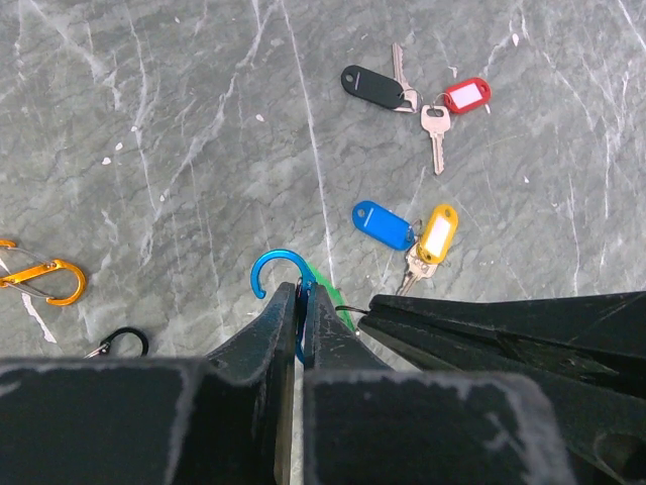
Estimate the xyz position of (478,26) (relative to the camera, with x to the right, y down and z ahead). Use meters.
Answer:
(0.130, -0.180, 0.323)

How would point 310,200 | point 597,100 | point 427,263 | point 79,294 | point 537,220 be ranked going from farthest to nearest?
point 597,100 > point 537,220 > point 427,263 > point 310,200 > point 79,294

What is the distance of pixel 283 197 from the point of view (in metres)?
0.252

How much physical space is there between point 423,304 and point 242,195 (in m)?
0.153

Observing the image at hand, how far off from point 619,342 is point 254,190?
20.1cm

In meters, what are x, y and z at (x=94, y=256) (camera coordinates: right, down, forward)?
(-0.124, 0.006, 0.213)

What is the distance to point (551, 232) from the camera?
33.1 centimetres

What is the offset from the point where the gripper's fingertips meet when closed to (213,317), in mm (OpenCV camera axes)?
(-65, 24, 82)

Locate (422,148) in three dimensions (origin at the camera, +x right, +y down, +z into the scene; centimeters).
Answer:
(7.5, -7.2, 29.3)

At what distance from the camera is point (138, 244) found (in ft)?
0.726

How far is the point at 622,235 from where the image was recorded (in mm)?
361

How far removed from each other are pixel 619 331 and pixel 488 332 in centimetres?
2.9

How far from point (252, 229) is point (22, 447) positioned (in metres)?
0.217

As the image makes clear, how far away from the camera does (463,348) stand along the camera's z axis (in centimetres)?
10.9

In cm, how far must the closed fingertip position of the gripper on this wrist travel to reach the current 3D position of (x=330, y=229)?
11.6

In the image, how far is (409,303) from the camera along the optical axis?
12.7 centimetres

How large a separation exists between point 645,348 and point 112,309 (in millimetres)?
225

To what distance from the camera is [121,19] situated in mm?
228

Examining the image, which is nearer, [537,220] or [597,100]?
[537,220]

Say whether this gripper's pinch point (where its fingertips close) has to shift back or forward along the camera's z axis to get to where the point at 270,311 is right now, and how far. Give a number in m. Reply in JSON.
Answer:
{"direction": "back", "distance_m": 0.038}

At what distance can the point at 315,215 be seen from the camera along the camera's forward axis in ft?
0.850

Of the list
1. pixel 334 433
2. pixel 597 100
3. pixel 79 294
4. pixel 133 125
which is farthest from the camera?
pixel 597 100

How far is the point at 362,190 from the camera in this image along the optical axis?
27.2cm

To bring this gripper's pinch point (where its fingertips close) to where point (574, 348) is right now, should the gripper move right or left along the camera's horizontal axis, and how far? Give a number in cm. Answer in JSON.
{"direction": "right", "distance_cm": 5.8}

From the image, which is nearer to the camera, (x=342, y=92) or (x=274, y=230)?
(x=274, y=230)

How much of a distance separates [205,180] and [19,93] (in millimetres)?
104

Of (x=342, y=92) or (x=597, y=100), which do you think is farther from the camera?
(x=597, y=100)
